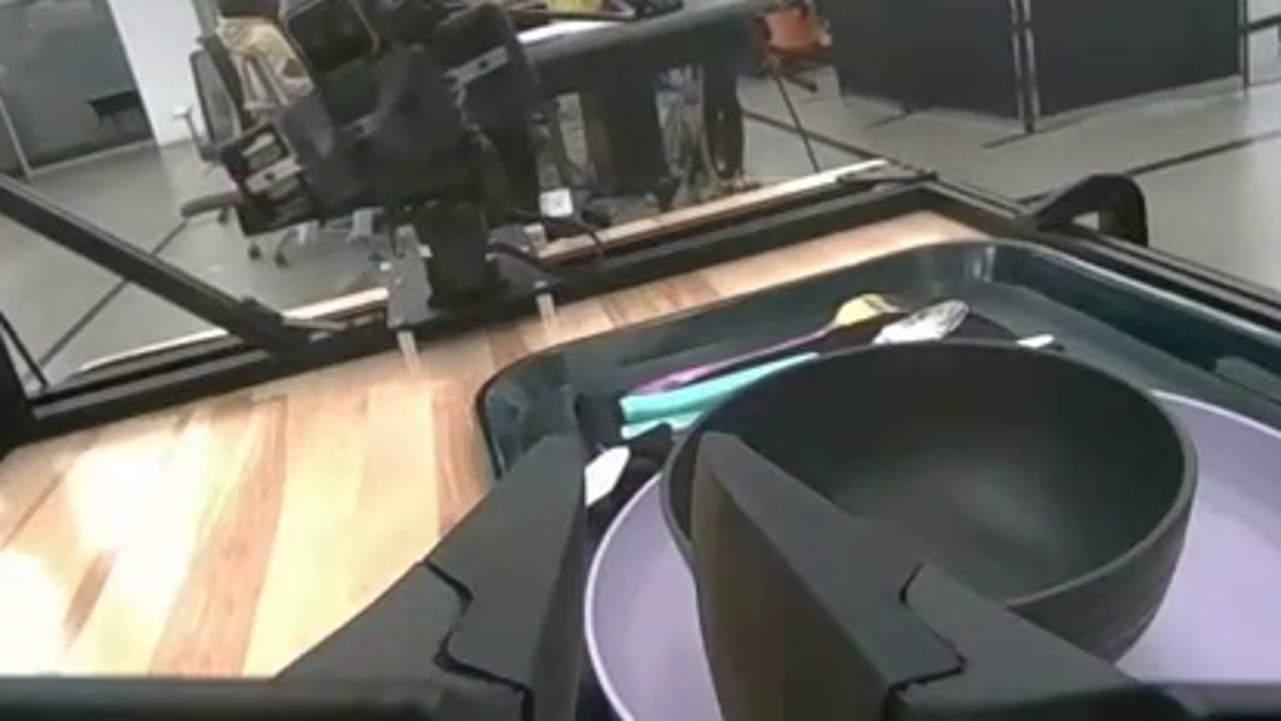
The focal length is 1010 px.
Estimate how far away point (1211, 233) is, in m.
2.751
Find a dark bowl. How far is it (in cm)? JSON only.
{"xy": [985, 447], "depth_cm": 34.8}
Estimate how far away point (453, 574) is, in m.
0.073
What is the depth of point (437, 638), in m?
0.062
